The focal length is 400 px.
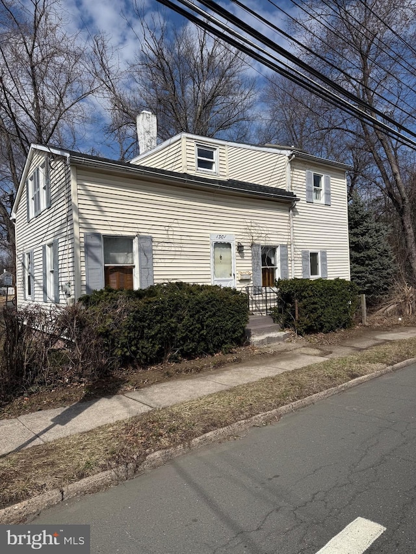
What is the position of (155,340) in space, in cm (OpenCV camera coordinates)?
(-106, 128, 802)

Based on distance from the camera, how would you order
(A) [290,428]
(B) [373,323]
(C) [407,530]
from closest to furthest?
(C) [407,530], (A) [290,428], (B) [373,323]

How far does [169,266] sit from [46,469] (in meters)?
8.13

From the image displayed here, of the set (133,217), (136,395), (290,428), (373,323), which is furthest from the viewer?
(373,323)

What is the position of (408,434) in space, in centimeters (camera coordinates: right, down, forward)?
(237, 187, 474)

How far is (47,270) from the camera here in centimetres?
1214

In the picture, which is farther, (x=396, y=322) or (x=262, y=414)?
(x=396, y=322)

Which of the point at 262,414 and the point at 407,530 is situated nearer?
the point at 407,530

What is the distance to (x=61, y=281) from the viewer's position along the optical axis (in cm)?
1092

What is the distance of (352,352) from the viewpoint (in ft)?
31.4

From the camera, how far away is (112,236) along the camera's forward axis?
1060cm

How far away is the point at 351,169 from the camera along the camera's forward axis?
18.9m

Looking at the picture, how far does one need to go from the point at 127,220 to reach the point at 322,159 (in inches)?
388

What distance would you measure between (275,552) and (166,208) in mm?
9945

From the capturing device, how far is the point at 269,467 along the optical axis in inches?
159

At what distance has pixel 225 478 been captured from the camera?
382cm

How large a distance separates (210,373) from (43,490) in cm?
459

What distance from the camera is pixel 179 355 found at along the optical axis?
8438 mm

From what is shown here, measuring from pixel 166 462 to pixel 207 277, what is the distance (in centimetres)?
859

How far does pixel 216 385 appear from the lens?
693cm

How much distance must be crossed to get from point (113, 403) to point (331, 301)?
8.30m

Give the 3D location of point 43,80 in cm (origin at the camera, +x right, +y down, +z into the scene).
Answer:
(-807, -964, 1959)

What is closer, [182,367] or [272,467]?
[272,467]
